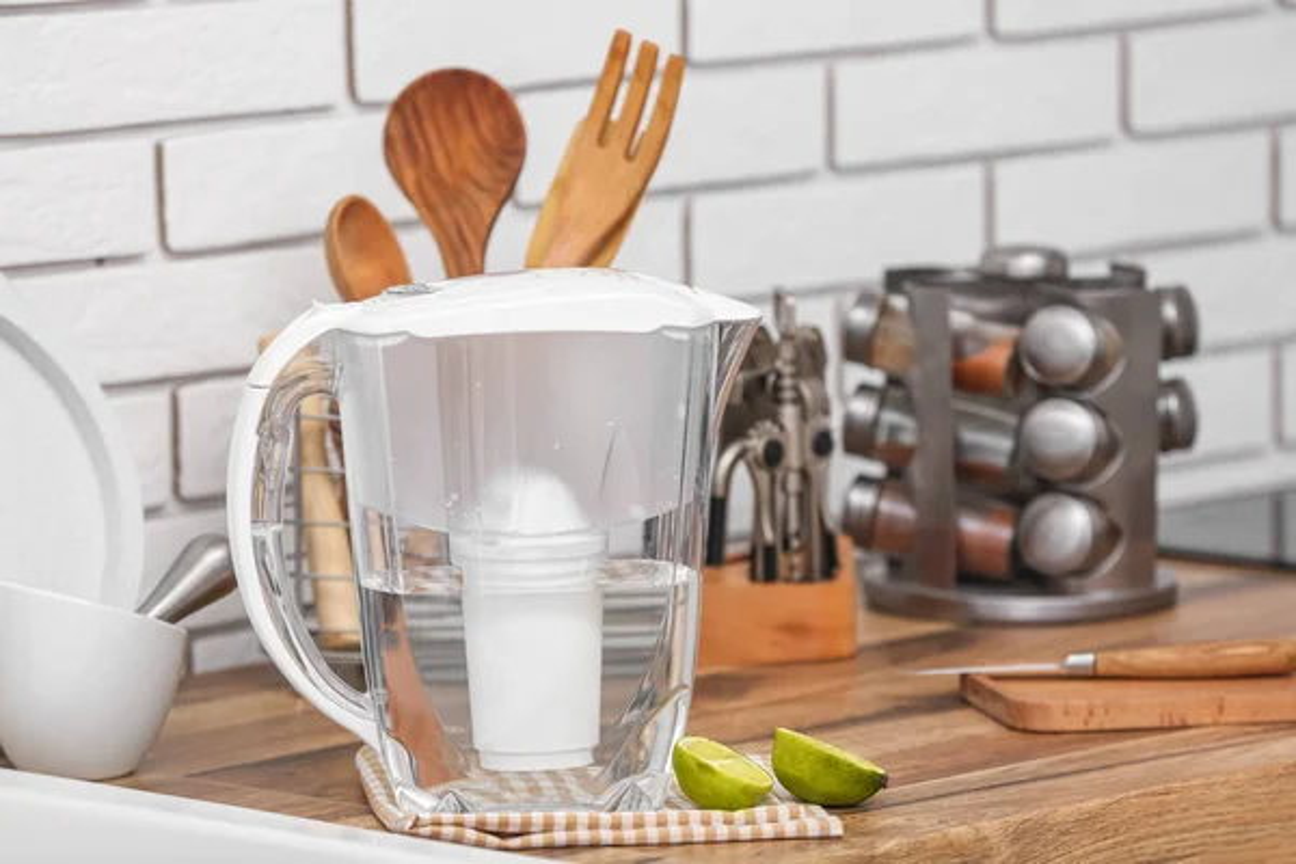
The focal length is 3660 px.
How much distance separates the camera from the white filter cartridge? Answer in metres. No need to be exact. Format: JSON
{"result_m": 1.7}

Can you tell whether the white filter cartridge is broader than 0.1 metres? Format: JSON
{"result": false}

